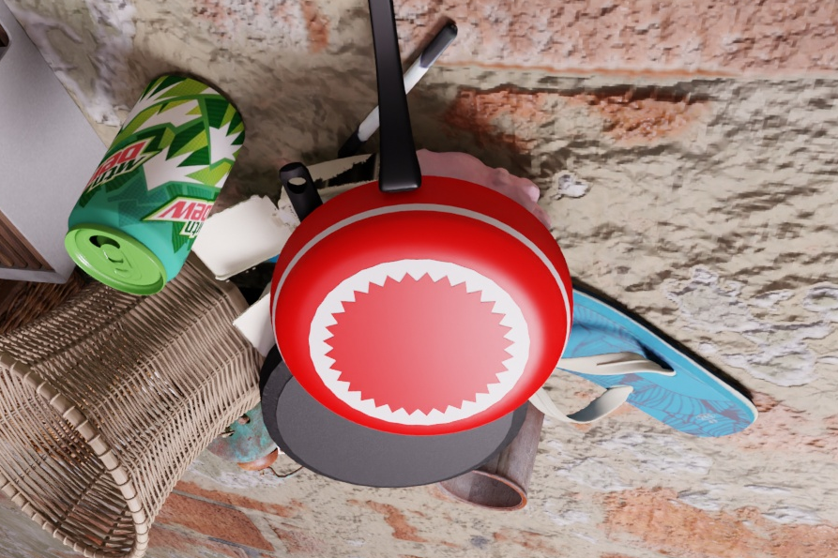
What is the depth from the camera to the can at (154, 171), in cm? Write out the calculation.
Edge pixels: (207, 83), (103, 284)
Real size parallel to the image plane ≈ 16.2 cm
Size in pixels = √((207 - 103)² + (284 - 83)²) = 226 px
Focal length ≈ 860 px
Depth = focal length × real size / size in pixels = 860 × 16.2 / 226 = 61.6 cm
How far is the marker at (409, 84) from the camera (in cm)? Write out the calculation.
Edge pixels: (456, 24), (343, 157)
Real size parallel to the image plane ≈ 11.5 cm
Size in pixels = √((456 - 343)² + (157 - 24)²) = 175 px
Depth = focal length × real size / size in pixels = 860 × 11.5 / 175 = 56.5 cm
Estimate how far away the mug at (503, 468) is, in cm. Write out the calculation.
Edge pixels: (452, 496), (543, 414)
Real size parallel to the image plane ≈ 12.1 cm
Size in pixels = √((543 - 452)² + (496 - 414)²) = 122 px
Depth = focal length × real size / size in pixels = 860 × 12.1 / 122 = 85.3 cm
